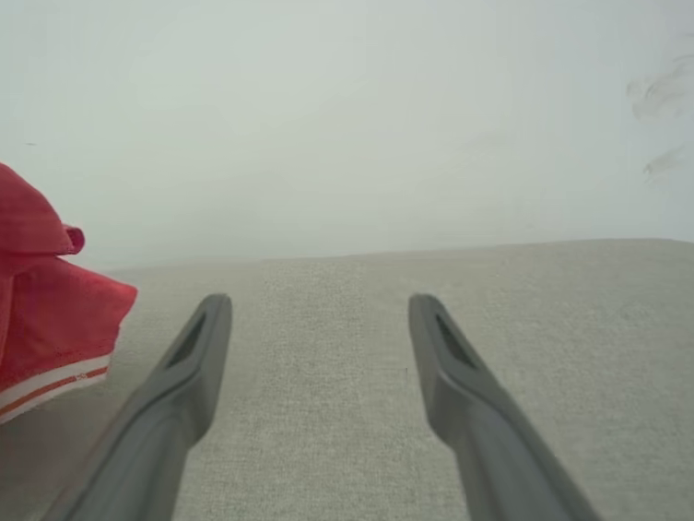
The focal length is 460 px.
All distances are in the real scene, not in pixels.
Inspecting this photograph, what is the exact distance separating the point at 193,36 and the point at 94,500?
1.884ft

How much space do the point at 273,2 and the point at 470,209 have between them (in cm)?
35.1

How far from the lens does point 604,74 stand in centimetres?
54.0

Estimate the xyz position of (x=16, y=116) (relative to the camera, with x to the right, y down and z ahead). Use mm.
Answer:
(-444, -194, 574)

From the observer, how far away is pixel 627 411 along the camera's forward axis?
272 mm

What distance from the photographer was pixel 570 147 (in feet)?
1.899

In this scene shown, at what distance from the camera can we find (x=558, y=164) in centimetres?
59.0

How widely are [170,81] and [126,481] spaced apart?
1.907 ft

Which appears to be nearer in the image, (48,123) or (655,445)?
(655,445)

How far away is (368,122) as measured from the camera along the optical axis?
0.571 meters

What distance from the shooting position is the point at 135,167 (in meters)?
0.604

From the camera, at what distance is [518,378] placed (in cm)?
29.9

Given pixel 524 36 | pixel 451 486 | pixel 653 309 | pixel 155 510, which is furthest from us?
pixel 524 36

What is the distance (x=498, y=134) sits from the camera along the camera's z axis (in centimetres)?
57.5

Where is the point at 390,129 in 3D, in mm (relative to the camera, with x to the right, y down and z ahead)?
(53, -163, 575)

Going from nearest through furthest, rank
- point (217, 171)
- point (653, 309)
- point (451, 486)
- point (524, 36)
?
point (451, 486) → point (653, 309) → point (524, 36) → point (217, 171)

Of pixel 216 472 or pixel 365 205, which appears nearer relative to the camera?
pixel 216 472

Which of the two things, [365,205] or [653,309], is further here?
[365,205]

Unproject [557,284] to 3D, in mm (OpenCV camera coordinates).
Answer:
(179, 21, 396)

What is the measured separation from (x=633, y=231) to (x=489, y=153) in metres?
0.233

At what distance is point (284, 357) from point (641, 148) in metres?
0.522

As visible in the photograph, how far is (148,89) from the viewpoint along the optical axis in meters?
0.556

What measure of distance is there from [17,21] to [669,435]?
750 millimetres
